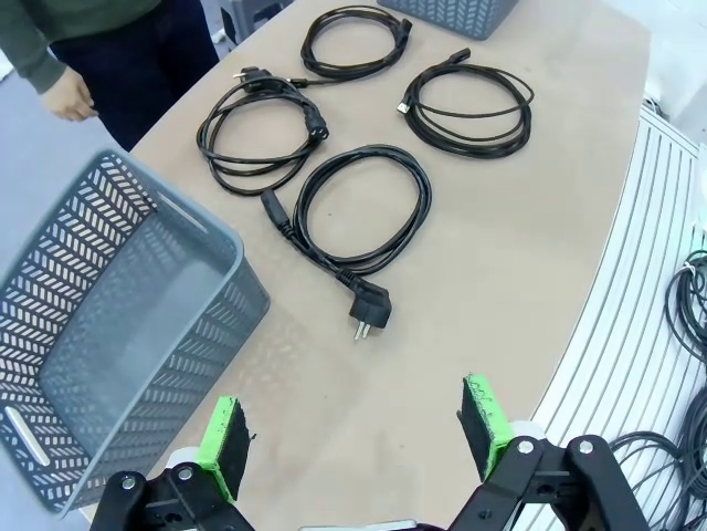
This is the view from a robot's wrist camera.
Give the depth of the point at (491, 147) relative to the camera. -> ~43.8 cm.
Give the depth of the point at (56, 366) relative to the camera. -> ~38.3 cm.
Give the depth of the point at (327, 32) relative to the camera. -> ~53.6 cm.
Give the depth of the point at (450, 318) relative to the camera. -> ~38.6 cm.
